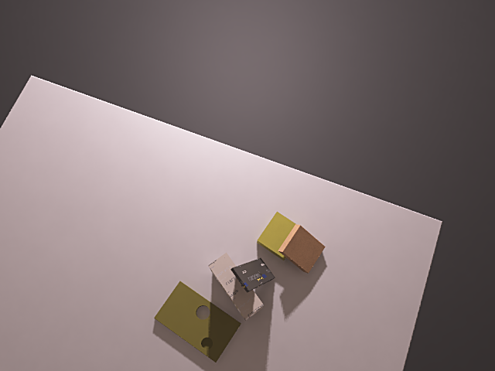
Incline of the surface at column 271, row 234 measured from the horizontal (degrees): 0
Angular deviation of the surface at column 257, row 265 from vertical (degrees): 26
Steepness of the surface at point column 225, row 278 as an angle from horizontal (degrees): 0
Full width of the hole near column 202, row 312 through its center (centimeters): 3
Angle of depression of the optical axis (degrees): 73
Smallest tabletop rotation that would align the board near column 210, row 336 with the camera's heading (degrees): 57
